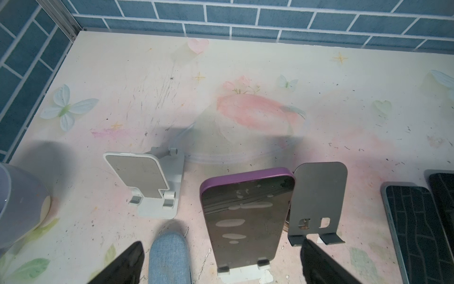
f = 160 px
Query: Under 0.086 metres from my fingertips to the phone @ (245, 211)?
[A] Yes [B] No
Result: [A]
